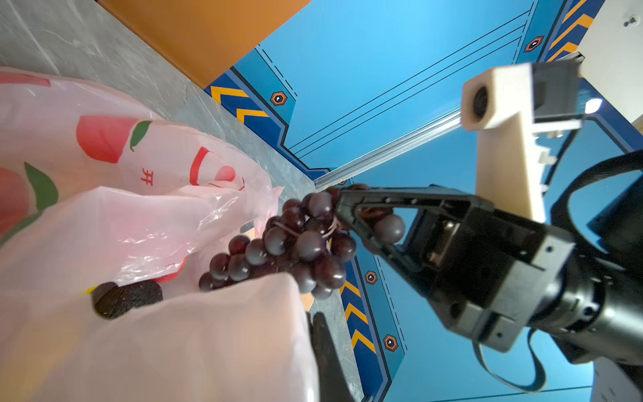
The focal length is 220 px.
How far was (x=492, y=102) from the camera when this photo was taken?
0.130 m

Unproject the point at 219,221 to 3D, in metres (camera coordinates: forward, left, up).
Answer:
(0.190, 0.079, -0.019)

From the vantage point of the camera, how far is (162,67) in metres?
0.424

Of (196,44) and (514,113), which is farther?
(196,44)

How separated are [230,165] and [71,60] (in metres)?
0.272

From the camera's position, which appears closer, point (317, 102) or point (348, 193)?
point (348, 193)

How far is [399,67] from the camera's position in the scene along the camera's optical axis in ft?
1.999

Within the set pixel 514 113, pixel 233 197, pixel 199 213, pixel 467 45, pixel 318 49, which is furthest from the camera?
pixel 467 45

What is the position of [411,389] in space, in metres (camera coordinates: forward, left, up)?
(0.682, -0.300, -0.543)

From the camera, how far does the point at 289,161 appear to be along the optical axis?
80.0 cm

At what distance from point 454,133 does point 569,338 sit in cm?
84.6

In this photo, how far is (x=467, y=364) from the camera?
25.29 inches

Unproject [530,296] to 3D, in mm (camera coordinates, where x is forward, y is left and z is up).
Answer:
(108, -105, -44)

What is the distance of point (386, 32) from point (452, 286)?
571 mm

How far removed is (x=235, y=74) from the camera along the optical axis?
52.8 centimetres

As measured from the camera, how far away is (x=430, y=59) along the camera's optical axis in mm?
609

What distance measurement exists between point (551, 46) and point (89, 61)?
1.093m

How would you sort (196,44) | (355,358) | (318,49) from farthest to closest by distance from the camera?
(355,358) > (318,49) > (196,44)

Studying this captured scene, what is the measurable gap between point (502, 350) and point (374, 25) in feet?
1.914

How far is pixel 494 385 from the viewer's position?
0.606 metres

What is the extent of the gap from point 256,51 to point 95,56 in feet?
0.913

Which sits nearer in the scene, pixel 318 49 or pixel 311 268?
pixel 311 268

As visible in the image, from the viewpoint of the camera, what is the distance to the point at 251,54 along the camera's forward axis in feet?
1.632
